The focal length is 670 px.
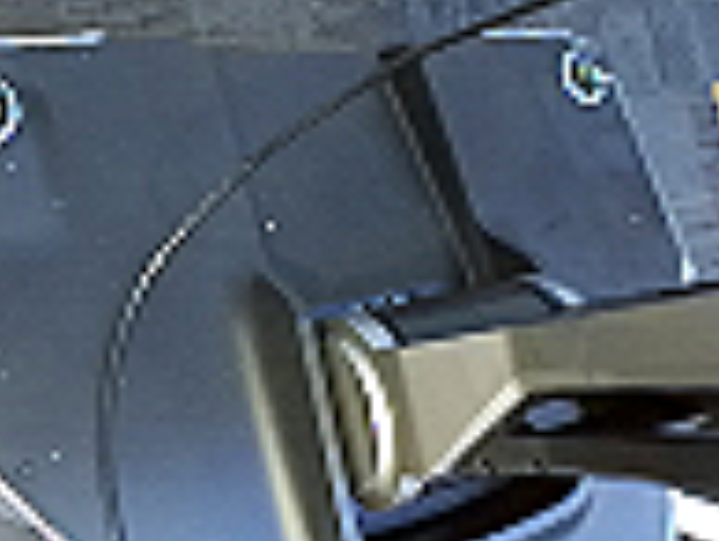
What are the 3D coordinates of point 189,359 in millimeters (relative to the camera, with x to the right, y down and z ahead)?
(-113, 59, 431)

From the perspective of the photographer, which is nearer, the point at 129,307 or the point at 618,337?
the point at 618,337

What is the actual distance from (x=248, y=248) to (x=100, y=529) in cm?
21.1

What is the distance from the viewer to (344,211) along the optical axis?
1.833ft

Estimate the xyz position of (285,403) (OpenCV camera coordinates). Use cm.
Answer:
(-5.0, 8.9, 43.6)

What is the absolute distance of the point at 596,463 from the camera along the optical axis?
296 mm

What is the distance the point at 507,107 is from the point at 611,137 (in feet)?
0.410

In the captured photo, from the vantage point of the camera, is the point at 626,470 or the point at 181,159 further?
the point at 181,159

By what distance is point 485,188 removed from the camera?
0.597 meters

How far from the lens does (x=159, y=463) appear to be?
40.2 cm

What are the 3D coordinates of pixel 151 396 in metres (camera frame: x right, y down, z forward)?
(-0.133, 0.081, 0.412)

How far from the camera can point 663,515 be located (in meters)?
0.568

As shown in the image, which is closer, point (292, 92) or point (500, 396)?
point (500, 396)

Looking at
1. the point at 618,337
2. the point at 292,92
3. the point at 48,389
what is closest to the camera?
the point at 618,337

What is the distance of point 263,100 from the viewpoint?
0.575 meters

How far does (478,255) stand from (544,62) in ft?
0.761

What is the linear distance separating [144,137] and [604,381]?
13.71 inches

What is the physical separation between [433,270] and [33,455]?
0.341 metres

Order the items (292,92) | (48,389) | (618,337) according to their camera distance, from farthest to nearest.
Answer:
(292,92) > (48,389) > (618,337)

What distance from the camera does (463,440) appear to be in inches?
13.55

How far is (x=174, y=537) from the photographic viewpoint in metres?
0.392

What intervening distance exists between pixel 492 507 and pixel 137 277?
0.325 m

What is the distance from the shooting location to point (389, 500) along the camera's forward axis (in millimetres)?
401
